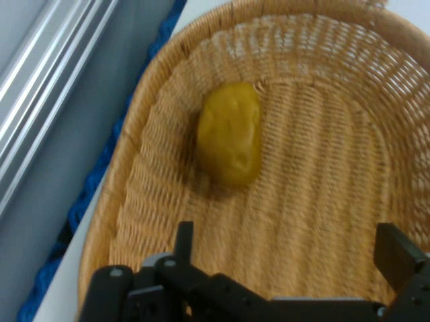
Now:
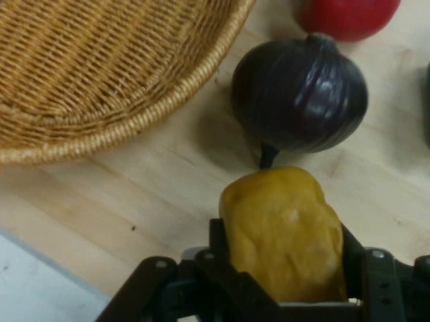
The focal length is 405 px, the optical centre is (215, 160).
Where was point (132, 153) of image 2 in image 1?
out of view
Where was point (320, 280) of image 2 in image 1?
out of view
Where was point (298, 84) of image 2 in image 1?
out of view
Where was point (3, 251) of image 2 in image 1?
out of view
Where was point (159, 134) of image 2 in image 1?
out of view
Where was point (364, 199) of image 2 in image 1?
out of view
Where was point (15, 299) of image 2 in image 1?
out of view
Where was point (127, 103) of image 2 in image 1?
out of view
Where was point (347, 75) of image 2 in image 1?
out of view
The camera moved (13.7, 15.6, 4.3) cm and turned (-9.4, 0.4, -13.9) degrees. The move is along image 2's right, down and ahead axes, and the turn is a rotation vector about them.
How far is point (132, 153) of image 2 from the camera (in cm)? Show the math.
Match in image 1: out of view, so can't triangulate
Depth by eye ≈ 28.9 cm
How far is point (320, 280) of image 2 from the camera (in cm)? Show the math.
Match in image 1: out of view, so can't triangulate
Depth by eye ≈ 14.4 cm
